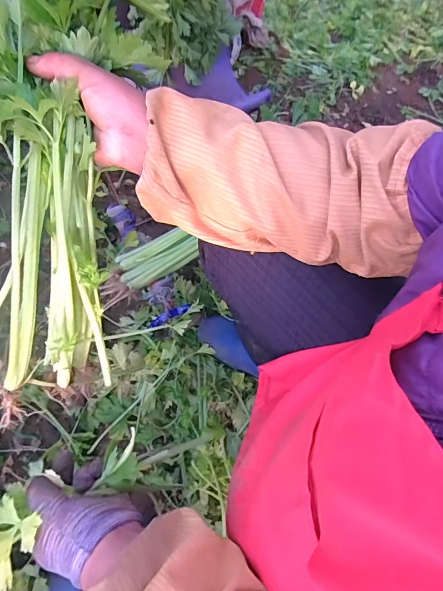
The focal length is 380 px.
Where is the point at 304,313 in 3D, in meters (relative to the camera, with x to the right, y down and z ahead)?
(0.091, 0.018, 0.419)

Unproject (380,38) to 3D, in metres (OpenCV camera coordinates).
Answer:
(0.544, -0.883, 1.205)

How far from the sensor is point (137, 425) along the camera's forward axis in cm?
75.1

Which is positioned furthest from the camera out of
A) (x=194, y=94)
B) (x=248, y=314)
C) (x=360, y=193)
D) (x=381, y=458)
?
(x=194, y=94)

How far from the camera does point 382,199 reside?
0.294 m

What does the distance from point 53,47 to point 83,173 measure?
0.113m

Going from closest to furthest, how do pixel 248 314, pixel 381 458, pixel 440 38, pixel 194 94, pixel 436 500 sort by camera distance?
pixel 436 500 → pixel 381 458 → pixel 248 314 → pixel 194 94 → pixel 440 38

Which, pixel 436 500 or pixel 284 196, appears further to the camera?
pixel 284 196

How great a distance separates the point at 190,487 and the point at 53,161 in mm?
579

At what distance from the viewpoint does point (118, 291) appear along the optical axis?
60.1 cm

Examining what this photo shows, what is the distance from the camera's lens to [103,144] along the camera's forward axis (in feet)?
1.107

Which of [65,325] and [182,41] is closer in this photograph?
[65,325]

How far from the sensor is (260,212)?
1.092 ft

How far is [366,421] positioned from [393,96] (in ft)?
4.301

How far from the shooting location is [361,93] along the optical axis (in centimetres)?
114.7

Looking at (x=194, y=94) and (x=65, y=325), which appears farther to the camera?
(x=194, y=94)

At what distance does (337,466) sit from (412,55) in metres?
1.498

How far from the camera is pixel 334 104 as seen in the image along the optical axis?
3.662 feet

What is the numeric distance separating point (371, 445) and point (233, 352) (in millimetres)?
566

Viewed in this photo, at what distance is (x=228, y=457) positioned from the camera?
0.705m

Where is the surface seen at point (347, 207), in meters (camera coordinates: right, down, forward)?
(0.106, -0.075, 0.314)

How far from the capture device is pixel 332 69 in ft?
3.829

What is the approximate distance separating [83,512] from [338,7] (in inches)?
63.67
